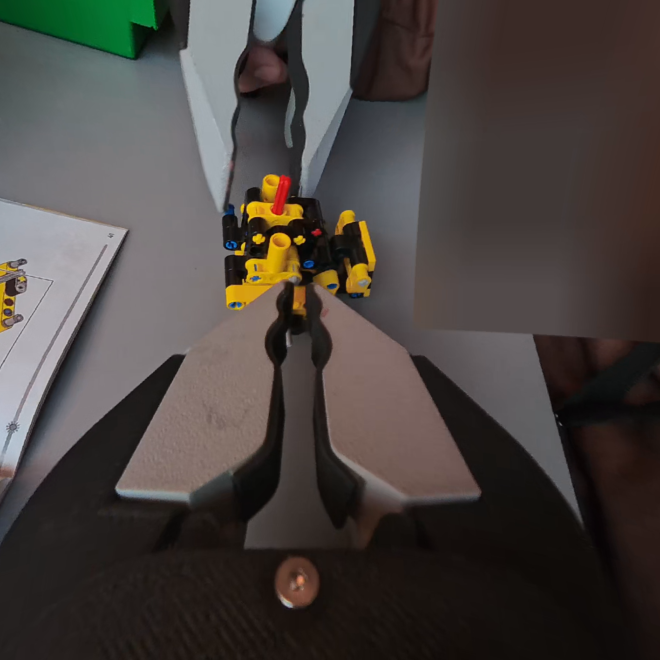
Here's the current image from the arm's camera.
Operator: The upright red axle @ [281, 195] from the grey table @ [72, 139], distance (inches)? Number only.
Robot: 5.8
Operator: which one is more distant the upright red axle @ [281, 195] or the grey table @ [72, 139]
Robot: grey table
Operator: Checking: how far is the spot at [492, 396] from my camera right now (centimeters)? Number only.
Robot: 21.1
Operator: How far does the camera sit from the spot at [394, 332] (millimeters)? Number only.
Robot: 209
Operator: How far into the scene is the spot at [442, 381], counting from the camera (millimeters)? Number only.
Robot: 90
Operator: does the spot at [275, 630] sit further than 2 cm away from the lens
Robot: yep
